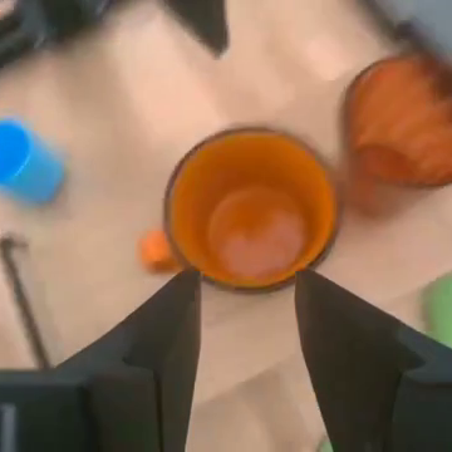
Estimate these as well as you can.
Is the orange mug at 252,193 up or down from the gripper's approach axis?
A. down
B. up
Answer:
A. down
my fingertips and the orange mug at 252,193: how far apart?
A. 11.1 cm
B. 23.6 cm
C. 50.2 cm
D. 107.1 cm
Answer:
B. 23.6 cm
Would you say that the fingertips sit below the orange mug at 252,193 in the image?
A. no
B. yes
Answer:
B. yes
